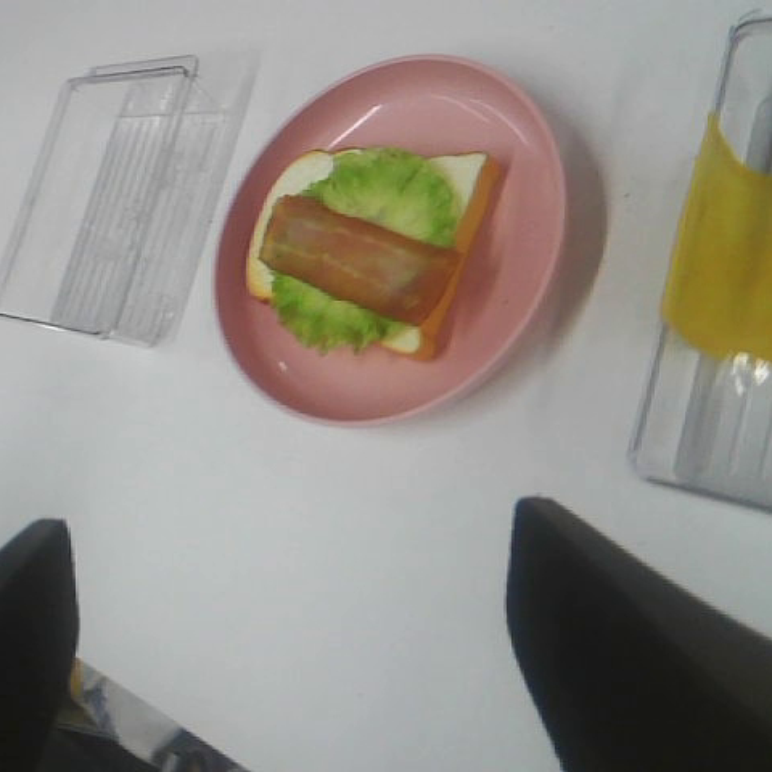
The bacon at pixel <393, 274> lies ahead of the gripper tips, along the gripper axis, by 29.8 centimetres.
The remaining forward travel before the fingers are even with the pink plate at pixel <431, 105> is 37.2 centimetres.
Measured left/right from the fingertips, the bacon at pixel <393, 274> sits 6.6 centimetres right.
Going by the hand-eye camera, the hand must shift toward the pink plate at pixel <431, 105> up.
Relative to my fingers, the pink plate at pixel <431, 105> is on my right.
